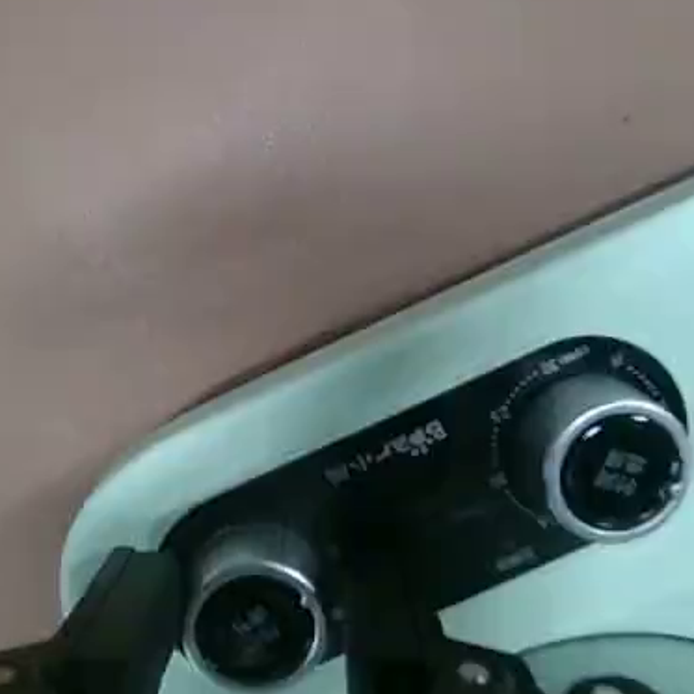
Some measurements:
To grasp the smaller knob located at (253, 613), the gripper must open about 2.7 centimetres.
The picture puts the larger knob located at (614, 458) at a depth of 14.2 centimetres.
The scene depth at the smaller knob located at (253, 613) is 14.4 centimetres.
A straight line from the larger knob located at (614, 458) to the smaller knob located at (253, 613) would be 7.8 centimetres long.
